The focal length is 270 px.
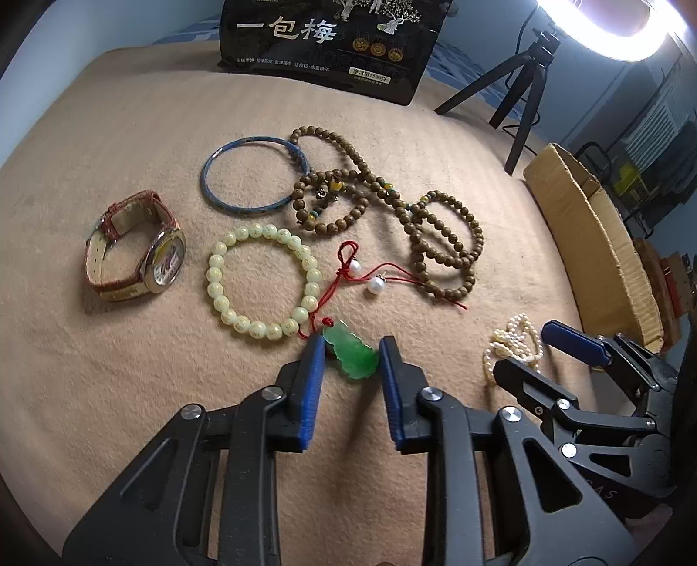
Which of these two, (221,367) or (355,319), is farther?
(355,319)

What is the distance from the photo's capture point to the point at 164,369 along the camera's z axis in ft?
0.305

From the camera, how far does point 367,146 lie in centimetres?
20.0

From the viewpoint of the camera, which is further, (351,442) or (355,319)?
(355,319)

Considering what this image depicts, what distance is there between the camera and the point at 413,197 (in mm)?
185

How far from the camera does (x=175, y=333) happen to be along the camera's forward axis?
0.102 m

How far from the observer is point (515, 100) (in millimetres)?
271

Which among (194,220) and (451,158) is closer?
(194,220)

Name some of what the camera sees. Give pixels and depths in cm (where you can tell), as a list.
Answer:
- tan blanket (109, 392)
- green jade pendant (352, 356): 11.8 cm

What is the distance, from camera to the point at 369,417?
10.9cm

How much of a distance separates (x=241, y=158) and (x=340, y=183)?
71mm

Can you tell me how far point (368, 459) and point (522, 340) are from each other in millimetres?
129

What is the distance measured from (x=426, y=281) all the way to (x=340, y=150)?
11.7 cm

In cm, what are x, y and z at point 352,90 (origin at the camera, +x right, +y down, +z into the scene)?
(0.4, -20.5, 24.9)

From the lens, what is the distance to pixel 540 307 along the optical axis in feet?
0.570

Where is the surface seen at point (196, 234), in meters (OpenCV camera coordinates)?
(-0.082, -0.022, 0.127)

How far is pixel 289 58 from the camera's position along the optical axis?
0.714 feet

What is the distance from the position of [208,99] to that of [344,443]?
0.281 meters
